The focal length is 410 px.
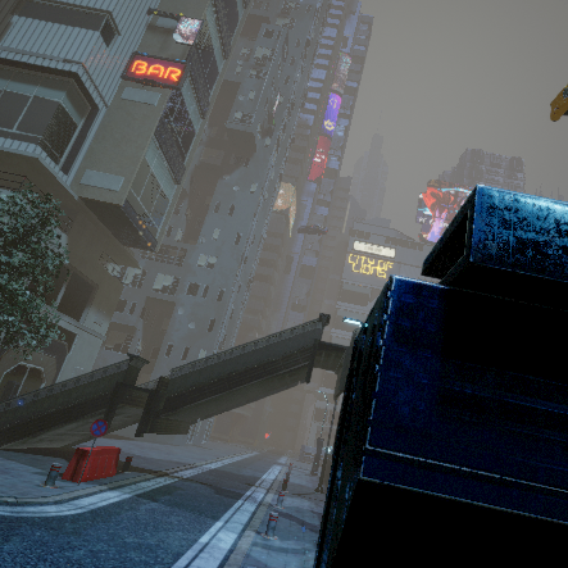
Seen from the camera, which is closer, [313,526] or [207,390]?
[313,526]

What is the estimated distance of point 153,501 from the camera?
1217 centimetres

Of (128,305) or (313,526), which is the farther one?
(128,305)

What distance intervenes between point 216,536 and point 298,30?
5567 cm

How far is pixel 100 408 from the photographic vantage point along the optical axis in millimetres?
15499

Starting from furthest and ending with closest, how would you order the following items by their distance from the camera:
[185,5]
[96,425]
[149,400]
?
1. [185,5]
2. [149,400]
3. [96,425]

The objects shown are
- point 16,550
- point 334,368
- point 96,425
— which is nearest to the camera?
point 16,550

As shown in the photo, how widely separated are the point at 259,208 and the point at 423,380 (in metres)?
41.7

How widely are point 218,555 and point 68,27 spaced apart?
26158 mm

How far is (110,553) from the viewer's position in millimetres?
7456

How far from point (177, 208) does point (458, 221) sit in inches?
1759

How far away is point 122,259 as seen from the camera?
30708 millimetres

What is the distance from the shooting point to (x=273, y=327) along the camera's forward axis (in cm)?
7547

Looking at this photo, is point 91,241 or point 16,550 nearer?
point 16,550

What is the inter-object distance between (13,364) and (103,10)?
63.6 feet

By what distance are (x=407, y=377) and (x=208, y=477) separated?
20117 mm

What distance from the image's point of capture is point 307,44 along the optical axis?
51.8m

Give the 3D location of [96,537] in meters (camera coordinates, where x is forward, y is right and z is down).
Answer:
(8.13, -3.58, 4.91)

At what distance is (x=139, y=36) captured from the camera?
26.7 m

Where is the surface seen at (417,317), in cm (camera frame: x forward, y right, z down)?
(208, 70, 18)

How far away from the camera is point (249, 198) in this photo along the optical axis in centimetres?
4290

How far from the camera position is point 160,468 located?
1891 cm

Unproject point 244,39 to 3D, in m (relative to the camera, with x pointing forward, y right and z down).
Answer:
(50.86, -4.56, -29.42)
